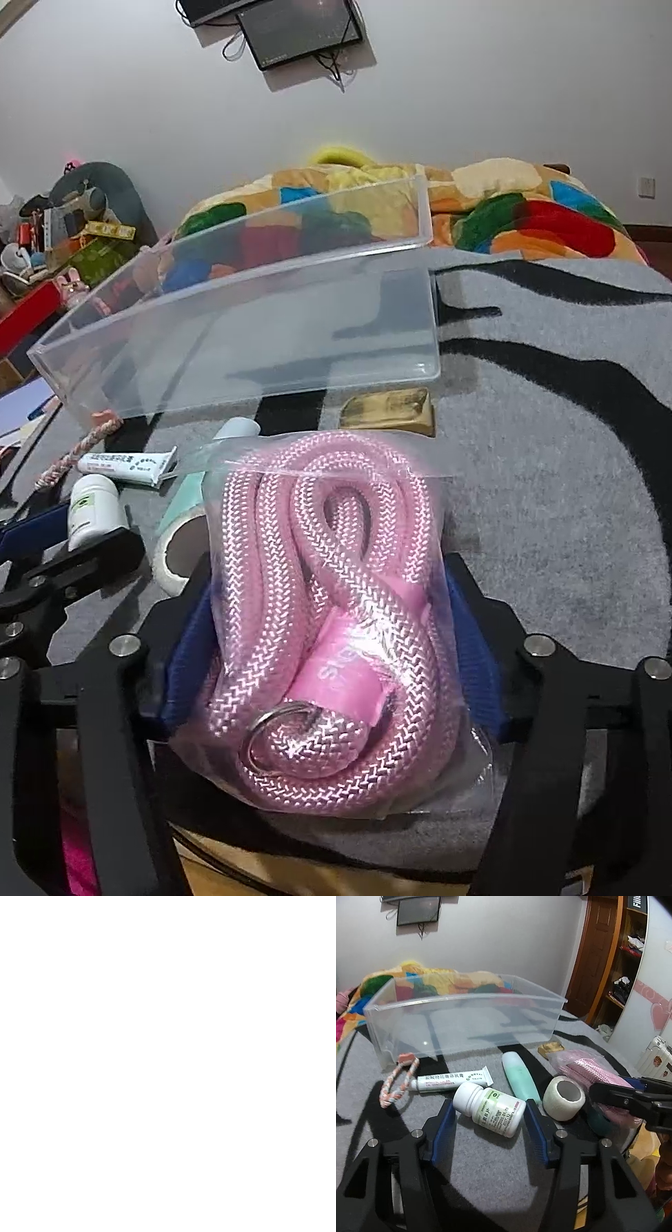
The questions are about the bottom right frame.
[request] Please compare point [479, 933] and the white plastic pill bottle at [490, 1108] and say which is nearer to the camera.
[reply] white plastic pill bottle at [490, 1108]
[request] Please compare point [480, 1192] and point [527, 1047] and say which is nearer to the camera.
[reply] point [480, 1192]
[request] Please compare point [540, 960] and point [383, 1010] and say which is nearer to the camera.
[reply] point [383, 1010]
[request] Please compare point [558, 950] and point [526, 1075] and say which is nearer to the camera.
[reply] point [526, 1075]
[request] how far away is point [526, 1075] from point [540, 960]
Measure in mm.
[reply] 2175
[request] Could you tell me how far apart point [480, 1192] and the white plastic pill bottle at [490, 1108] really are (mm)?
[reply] 62
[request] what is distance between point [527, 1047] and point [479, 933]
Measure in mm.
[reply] 1699
